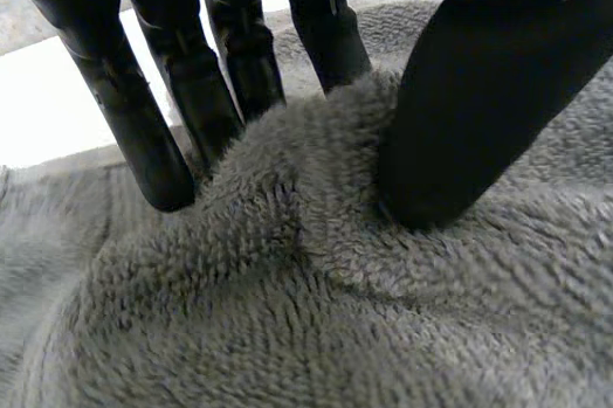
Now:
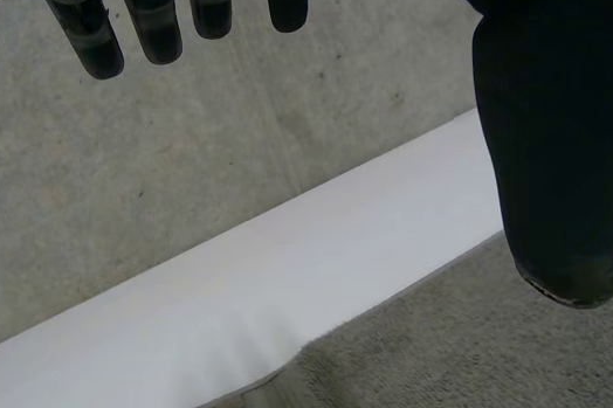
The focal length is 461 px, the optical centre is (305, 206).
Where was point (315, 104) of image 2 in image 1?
out of view
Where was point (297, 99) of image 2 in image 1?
out of view
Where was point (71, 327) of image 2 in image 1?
out of view
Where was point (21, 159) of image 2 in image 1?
out of view
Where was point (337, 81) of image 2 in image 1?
out of view
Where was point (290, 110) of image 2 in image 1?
out of view
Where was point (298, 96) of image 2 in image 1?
out of view
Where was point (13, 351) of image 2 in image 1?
out of view
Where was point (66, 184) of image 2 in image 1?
out of view
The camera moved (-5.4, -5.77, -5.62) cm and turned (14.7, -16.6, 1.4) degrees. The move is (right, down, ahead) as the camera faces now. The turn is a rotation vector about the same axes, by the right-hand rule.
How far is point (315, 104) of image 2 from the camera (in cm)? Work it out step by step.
In image 1: out of view, so can't triangulate
Estimated depth: about 69.0 cm
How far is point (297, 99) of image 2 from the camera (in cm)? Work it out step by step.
In image 1: out of view, so can't triangulate
Estimated depth: about 67.9 cm
